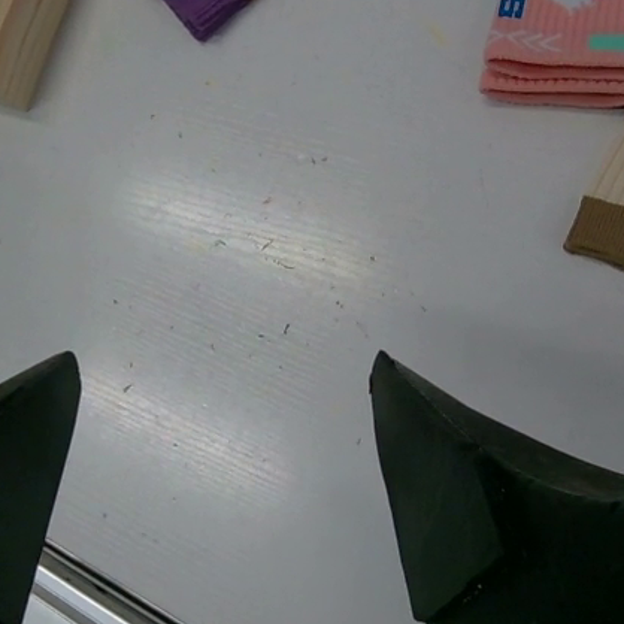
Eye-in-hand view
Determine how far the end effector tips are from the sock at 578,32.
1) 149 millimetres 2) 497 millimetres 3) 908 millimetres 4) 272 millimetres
4) 272 millimetres
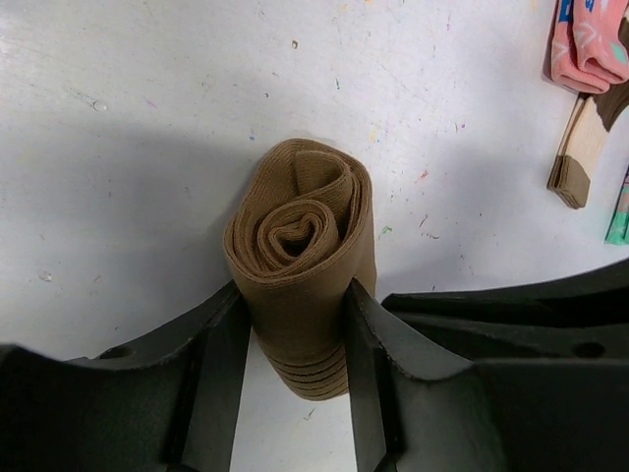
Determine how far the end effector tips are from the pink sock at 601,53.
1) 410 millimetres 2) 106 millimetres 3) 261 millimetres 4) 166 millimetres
3) 261 millimetres
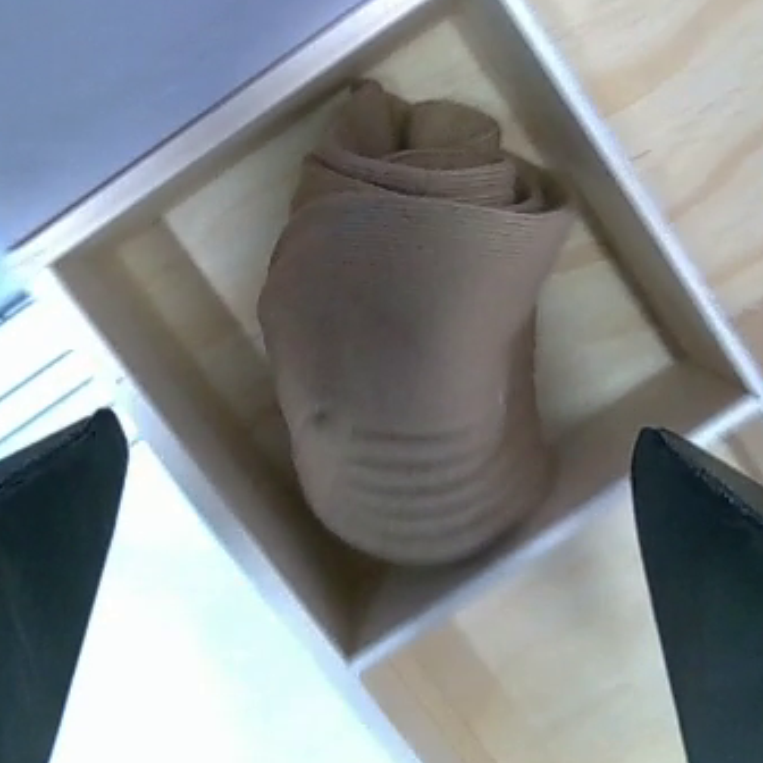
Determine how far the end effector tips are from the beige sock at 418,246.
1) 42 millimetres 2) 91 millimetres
1) 42 millimetres
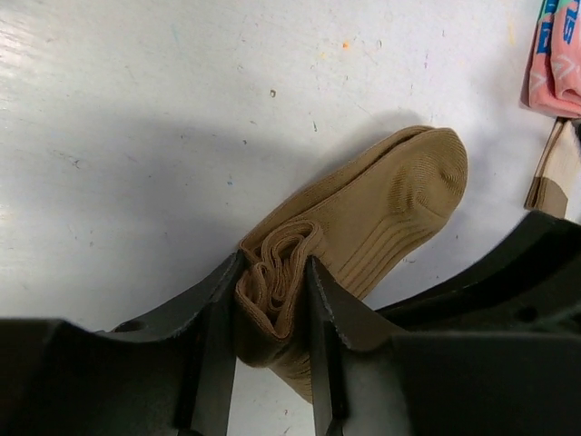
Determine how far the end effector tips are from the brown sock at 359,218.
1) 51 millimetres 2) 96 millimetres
1) 51 millimetres
